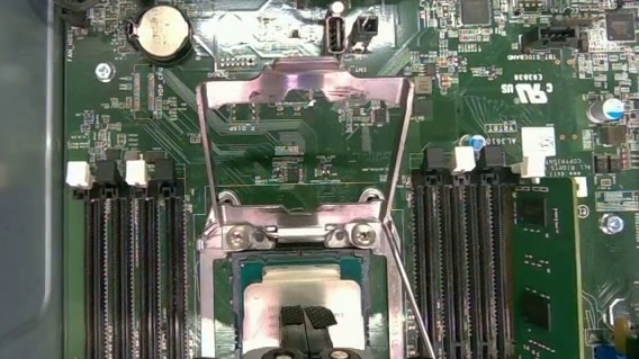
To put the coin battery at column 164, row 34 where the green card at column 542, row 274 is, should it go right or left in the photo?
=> Right
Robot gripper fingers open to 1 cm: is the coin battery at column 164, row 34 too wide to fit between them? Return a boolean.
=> True
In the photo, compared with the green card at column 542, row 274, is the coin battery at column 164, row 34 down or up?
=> Up
